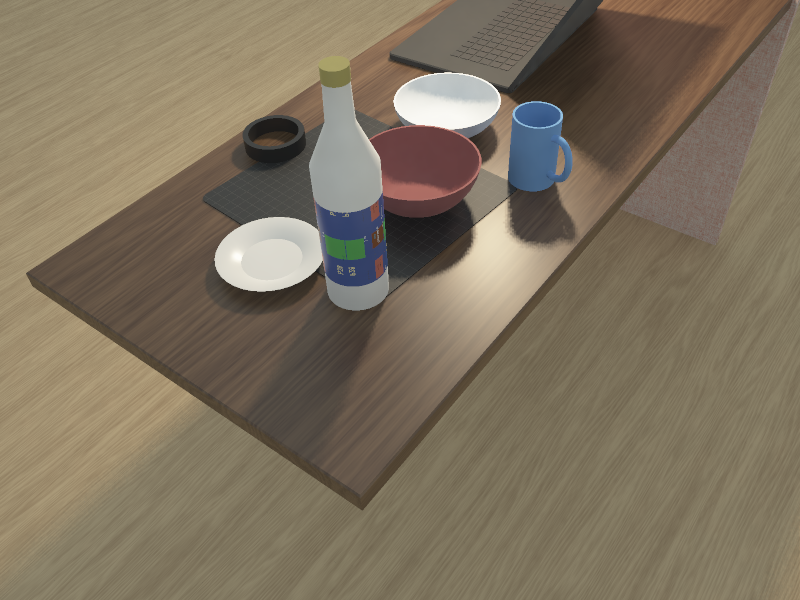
Operator: How much more remote from the camera is pixel (x=68, y=347) than pixel (x=492, y=11)? I need it in metres. Just the number.
Robot: 0.315
Operator: What is the Euclidean distance between the plate located at (x=269, y=254) and the mug located at (x=537, y=147)? I need it in metres. Just the number.
Robot: 0.380
Operator: Camera-wise, pixel (x=393, y=447) or the bowl located at (x=425, y=169), which is closer?
Robot: pixel (x=393, y=447)
Operator: Identify whichever of the mug located at (x=537, y=147) and the bottle located at (x=348, y=197) lies farther from the camera.
Robot: mug
Operator: Which one's nearer, pixel (x=338, y=68) or pixel (x=379, y=137)?
Robot: pixel (x=338, y=68)
Operator: what depth is the plate located at (x=269, y=254) at
I need it in metres. Just the number.
Robot: 0.989
Operator: Can you measure pixel (x=68, y=347) to pixel (x=338, y=68)? I need it in metres. Just the number.
Robot: 1.285
Operator: Under 0.61 meters from the camera, pixel (x=254, y=184)? Write 1 for yes and 0 for no.
Robot: 0
